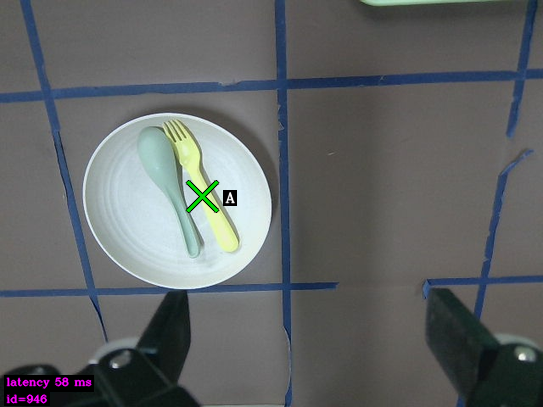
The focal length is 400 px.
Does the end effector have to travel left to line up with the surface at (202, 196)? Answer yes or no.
yes
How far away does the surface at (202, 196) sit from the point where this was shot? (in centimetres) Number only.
43.3
